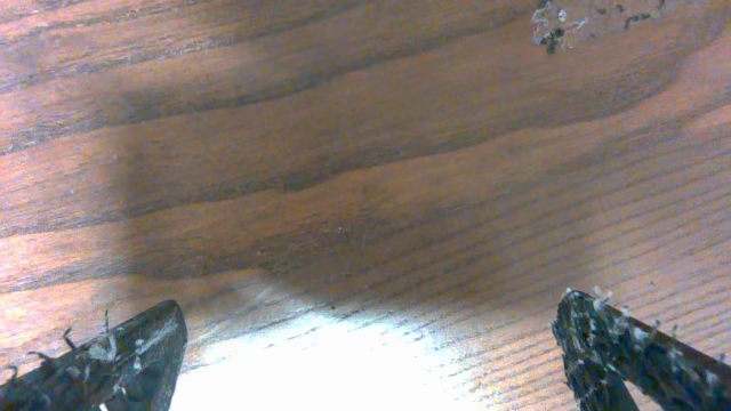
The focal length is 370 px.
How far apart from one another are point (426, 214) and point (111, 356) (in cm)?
8.3

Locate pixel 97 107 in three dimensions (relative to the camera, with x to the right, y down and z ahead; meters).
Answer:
(-0.071, -0.026, 0.099)

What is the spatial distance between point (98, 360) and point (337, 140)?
0.241ft

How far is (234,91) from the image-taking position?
0.102 metres

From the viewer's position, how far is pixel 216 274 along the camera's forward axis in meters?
0.106

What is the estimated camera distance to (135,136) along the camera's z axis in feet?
0.330

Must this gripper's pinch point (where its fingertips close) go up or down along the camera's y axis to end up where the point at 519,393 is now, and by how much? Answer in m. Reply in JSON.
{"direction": "down", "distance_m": 0.027}

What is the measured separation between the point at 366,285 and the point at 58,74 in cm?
10.1

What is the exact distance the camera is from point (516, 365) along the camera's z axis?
0.388 feet

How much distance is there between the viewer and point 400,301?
11.2cm

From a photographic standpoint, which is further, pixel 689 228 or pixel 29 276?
pixel 689 228

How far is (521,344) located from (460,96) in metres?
0.080

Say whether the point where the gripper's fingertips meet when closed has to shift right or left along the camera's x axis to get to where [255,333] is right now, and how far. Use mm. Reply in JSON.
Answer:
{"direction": "left", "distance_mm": 31}

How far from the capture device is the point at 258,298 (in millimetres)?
108

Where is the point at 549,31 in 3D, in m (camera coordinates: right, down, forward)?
(0.056, -0.052, 0.110)

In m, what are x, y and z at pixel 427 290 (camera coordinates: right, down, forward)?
(0.020, 0.026, 0.113)

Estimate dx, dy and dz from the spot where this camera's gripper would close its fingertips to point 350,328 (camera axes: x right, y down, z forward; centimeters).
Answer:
(-0.3, 0.3, 1.7)

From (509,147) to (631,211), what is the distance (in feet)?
0.152

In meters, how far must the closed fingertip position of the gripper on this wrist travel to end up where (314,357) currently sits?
0.024

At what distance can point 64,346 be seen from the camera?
103mm

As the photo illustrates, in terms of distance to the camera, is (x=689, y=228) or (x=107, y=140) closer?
(x=107, y=140)

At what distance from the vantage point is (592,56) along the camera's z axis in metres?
0.112

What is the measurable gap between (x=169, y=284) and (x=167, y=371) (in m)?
0.026

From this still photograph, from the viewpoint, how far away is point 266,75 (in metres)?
0.103
